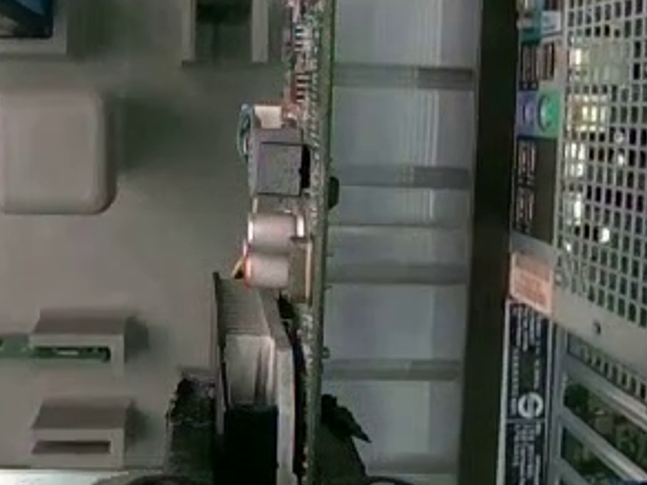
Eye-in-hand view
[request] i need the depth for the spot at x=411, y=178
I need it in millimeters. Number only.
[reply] 359
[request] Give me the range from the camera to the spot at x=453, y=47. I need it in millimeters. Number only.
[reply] 353
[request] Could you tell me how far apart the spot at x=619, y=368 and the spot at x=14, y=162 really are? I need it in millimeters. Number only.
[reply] 185
